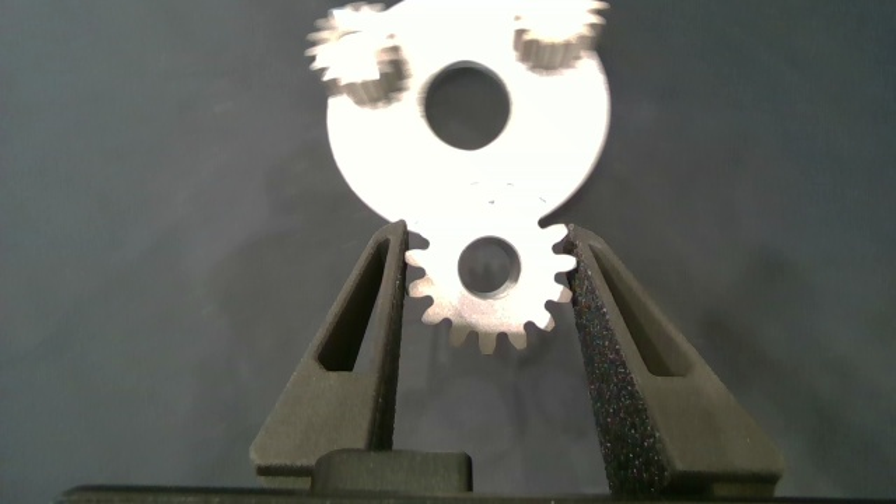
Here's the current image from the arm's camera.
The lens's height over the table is 22.8 centimetres.
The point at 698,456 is 15.7 centimetres above the table.
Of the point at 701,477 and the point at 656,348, the point at 701,477 is higher.
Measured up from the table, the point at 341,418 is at 15.7 centimetres.
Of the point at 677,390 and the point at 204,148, the point at 204,148 is lower.
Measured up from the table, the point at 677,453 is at 15.7 centimetres.
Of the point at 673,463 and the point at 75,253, the point at 673,463 is higher.
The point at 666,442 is 15.6 centimetres above the table.
